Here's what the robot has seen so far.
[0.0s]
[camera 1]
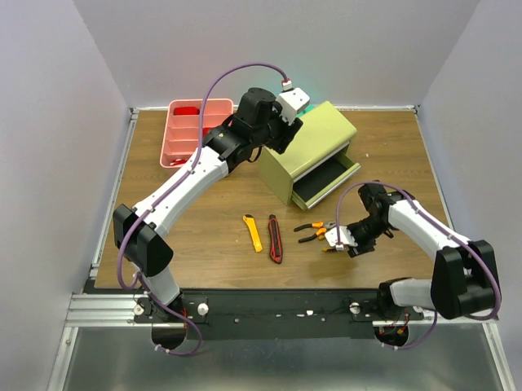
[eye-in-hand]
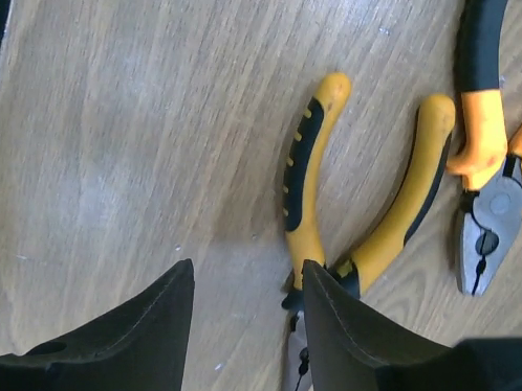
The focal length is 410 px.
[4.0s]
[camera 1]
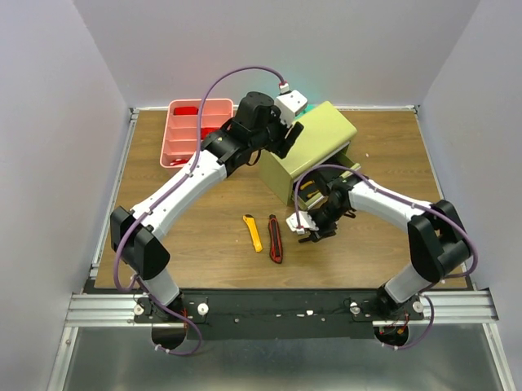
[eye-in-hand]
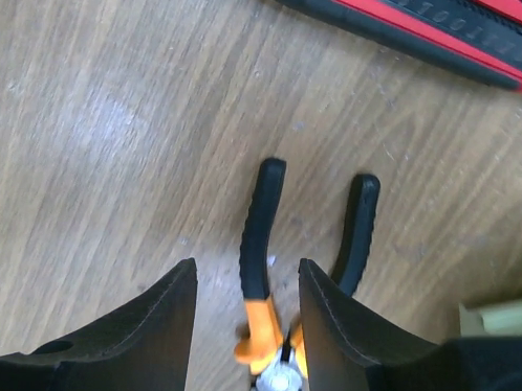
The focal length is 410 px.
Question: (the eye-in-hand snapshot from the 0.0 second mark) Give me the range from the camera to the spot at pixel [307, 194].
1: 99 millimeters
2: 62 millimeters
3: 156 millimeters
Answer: 3

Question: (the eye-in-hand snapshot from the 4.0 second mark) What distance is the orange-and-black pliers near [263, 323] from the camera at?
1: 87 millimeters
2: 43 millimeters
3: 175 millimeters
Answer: 3

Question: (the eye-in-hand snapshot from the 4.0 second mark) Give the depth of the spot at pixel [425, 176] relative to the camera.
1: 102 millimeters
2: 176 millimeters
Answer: 2

